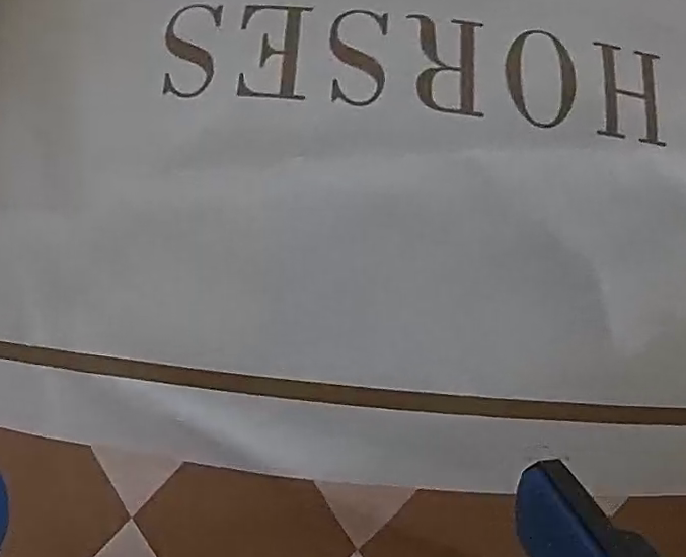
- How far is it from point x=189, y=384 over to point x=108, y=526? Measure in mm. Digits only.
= 47
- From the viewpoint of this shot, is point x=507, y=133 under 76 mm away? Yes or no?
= no
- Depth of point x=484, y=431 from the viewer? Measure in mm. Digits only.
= 153
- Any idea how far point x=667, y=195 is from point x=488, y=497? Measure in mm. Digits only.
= 95
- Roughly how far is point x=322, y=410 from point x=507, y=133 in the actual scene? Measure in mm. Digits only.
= 86
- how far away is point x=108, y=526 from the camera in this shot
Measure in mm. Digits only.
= 151
